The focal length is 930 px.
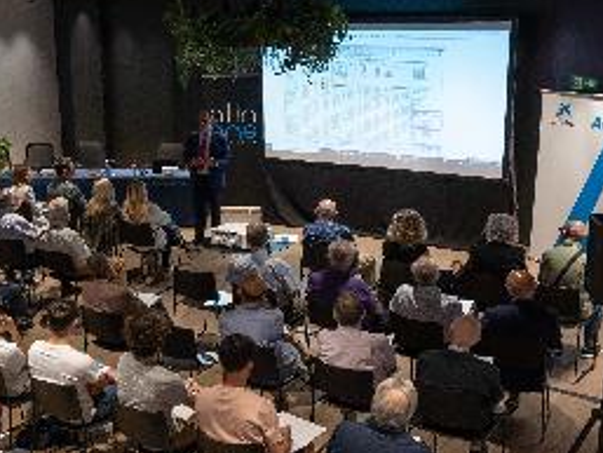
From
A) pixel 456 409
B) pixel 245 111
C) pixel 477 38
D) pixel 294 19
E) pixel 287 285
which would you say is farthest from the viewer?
pixel 245 111

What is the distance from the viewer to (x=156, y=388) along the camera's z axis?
5197 millimetres

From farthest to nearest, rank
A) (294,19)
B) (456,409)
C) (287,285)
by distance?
(294,19)
(287,285)
(456,409)

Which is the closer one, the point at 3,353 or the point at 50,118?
the point at 3,353

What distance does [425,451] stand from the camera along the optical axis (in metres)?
4.54

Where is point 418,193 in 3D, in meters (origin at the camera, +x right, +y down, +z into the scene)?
(1.52, -0.42, 12.66)

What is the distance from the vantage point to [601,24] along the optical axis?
11.2 metres

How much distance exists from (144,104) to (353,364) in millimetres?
10049

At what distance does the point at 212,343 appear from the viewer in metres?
7.11

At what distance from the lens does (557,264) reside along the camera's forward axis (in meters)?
7.66

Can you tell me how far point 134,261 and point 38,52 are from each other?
5787mm

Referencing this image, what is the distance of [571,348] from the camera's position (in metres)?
8.02

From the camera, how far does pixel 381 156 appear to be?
12705mm

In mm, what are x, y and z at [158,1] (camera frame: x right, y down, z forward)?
(-2235, -3473, 14400)

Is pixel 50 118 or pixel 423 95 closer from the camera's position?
pixel 423 95

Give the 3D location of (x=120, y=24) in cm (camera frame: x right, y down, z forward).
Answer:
(-296, -328, 1508)

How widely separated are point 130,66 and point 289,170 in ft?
11.3

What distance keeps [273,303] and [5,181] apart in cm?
671

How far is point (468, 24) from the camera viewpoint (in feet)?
38.3

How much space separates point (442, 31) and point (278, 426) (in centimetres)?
803

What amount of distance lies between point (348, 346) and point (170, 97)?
9.57 m

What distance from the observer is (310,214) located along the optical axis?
13784mm

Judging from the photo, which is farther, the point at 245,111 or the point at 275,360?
the point at 245,111
